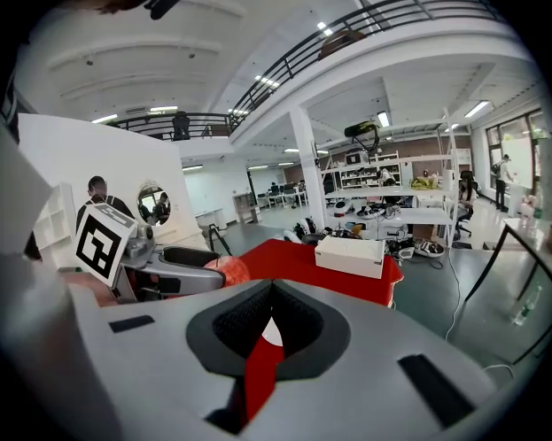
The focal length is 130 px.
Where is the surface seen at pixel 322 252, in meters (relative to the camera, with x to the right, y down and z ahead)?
(0.174, 0.123, 0.486)

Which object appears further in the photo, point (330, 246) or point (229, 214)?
point (229, 214)

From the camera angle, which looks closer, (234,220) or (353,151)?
(353,151)

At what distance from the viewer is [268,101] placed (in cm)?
210.1

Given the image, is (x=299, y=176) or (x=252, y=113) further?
(x=299, y=176)

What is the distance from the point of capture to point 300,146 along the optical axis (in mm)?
2115

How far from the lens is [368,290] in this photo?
33.7 centimetres

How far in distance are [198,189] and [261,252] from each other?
4.498 metres

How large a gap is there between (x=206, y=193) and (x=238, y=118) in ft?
8.835

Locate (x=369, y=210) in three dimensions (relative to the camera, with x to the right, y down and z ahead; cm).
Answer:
(140.2, -14.8, 177.4)

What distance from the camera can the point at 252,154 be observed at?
14.864 ft

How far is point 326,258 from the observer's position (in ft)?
1.571

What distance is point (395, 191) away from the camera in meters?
1.460

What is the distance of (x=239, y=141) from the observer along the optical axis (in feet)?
10.859

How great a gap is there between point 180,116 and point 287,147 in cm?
358.4

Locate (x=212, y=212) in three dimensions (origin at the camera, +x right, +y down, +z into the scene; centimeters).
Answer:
(-218.4, -25.2, 433.2)

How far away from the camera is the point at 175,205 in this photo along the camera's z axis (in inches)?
65.67

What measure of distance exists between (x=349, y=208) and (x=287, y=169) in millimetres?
3660

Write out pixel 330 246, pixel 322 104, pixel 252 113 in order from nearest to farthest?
pixel 330 246
pixel 322 104
pixel 252 113

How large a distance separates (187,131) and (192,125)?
0.928 ft

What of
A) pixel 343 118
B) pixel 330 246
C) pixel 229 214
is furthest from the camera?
pixel 229 214

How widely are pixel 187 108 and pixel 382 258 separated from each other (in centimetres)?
546.5

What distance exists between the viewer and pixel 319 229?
237.1 cm
